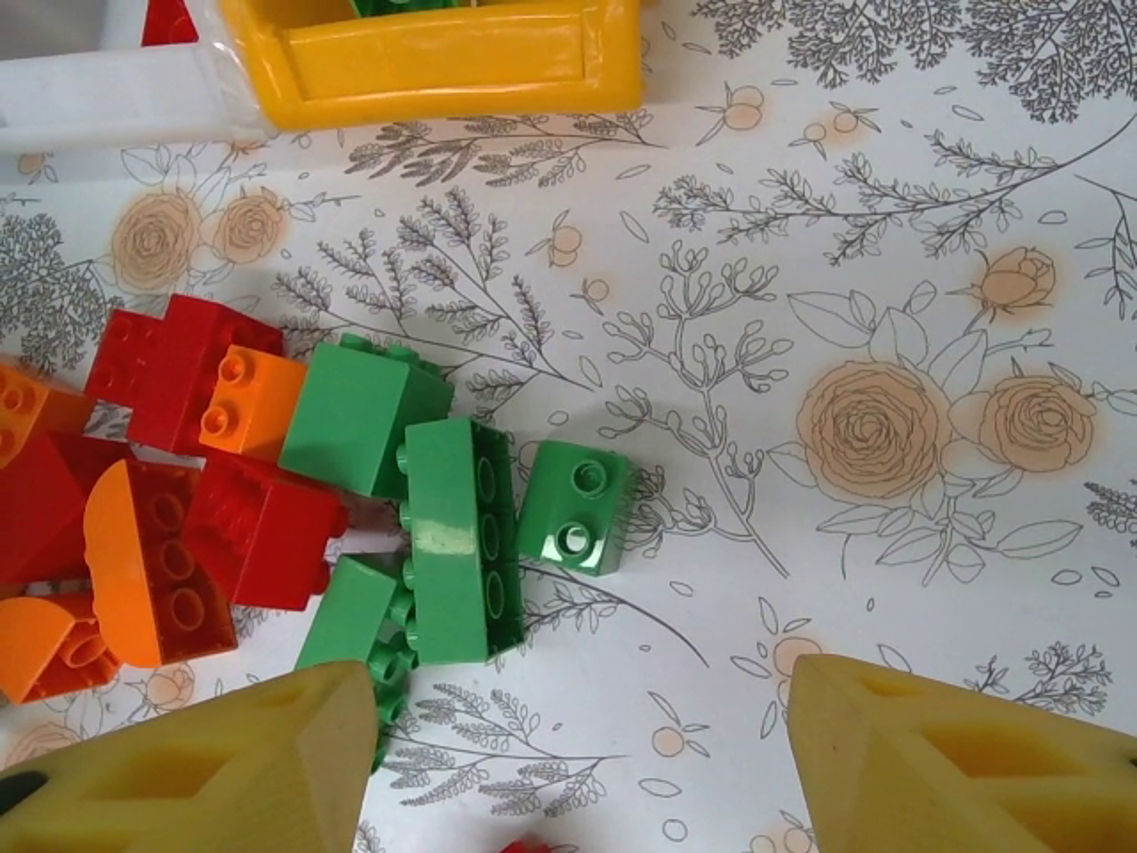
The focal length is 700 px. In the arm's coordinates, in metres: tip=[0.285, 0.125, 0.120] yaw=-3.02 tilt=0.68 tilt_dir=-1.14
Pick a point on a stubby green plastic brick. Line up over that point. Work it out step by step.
Stubby green plastic brick: at (581, 487)
Spot straight below the gripper: (671, 625)
Offset right in the image ≈ -0.018 m
Offset up in the image ≈ 0.036 m
Image right, in the arm's axes = (cos(yaw), sin(yaw)) = (cos(-3.02), sin(-3.02)) = (-0.993, -0.121)
Image up, in the arm's axes = (-sin(yaw), cos(yaw)) = (0.121, -0.993)
Move = offset right * image right + offset up * image up = -0.018 * (-0.993, -0.121) + 0.036 * (0.121, -0.993) = (0.022, -0.034) m
Target = tip + move = (0.285, 0.125) + (0.022, -0.034) = (0.307, 0.091) m
Distance to move = sqrt(0.022^2 + (-0.034)^2) = 0.040 m
Lined up before moving (within 0.02 m)? 0.040 >= 0.02, so no
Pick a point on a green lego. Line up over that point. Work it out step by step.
Green lego: at (464, 576)
Spot straight below the gripper: (671, 625)
Offset right in the image ≈ -0.049 m
Offset up in the image ≈ 0.014 m
Image right, in the arm's axes = (cos(yaw), sin(yaw)) = (cos(-3.02), sin(-3.02)) = (-0.993, -0.121)
Image up, in the arm's axes = (-sin(yaw), cos(yaw)) = (0.121, -0.993)
Move = offset right * image right + offset up * image up = -0.049 * (-0.993, -0.121) + 0.014 * (0.121, -0.993) = (0.050, -0.008) m
Target = tip + move = (0.285, 0.125) + (0.050, -0.008) = (0.335, 0.117) m
Distance to move = sqrt(0.050^2 + (-0.008)^2) = 0.051 m
Lined up before moving (within 0.02 m)? 0.051 >= 0.02, so no
